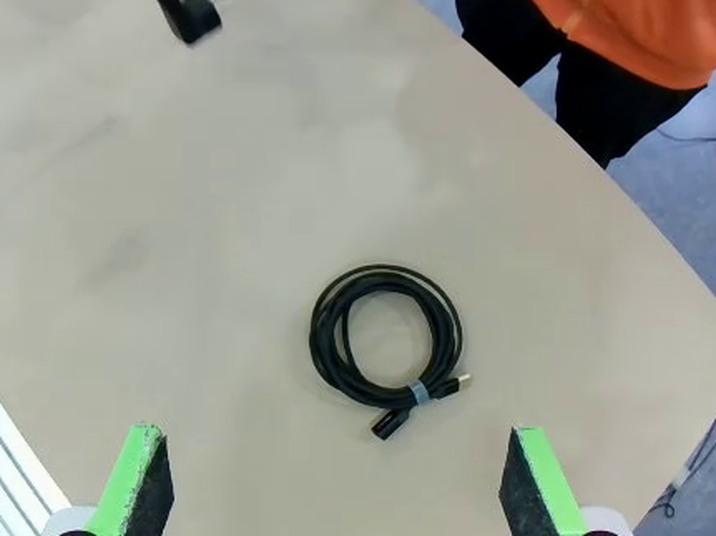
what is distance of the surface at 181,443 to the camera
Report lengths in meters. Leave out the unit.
0.472
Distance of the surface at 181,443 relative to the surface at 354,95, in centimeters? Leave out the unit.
37.4
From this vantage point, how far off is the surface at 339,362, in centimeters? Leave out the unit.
49.4
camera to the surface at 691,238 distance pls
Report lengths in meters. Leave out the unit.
1.624
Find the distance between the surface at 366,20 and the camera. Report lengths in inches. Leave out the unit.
24.7
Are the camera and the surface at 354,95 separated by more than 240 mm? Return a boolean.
true
